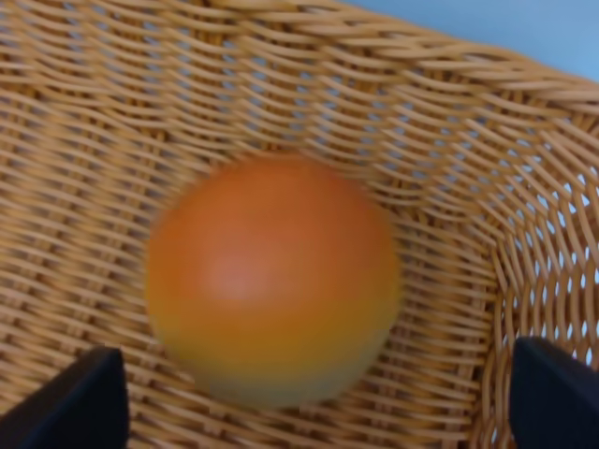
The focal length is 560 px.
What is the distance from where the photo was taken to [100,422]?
11.1cm

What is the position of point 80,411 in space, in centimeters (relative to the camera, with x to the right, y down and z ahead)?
(-3.9, 3.3, 10.2)

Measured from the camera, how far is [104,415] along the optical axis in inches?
4.43

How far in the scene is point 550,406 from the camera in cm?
10.5

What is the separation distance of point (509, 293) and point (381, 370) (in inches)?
2.34

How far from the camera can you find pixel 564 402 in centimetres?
10.0

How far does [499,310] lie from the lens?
223mm

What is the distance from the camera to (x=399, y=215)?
0.231 metres

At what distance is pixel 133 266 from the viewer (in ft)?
0.682

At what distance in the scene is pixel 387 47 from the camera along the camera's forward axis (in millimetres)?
177

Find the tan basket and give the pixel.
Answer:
[449,123]

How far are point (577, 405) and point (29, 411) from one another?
9.0 centimetres

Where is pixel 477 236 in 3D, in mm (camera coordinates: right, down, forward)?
(73, 3, 231)

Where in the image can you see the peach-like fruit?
[272, 275]
